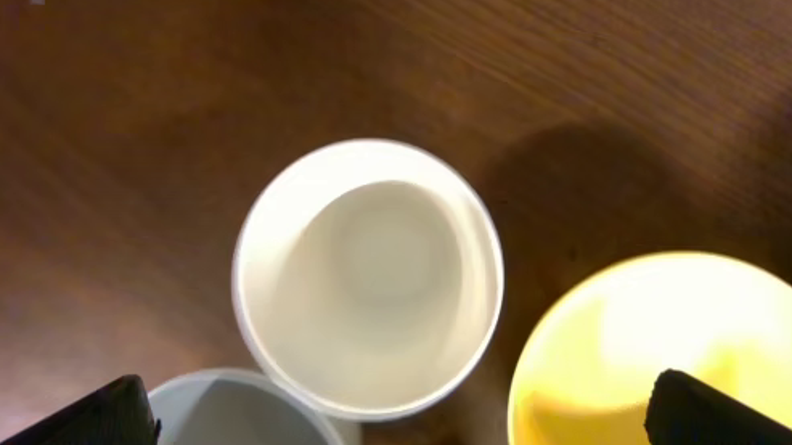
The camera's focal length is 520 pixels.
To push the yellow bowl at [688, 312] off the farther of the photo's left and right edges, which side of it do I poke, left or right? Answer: right
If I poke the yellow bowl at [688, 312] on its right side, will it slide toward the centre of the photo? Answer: yes
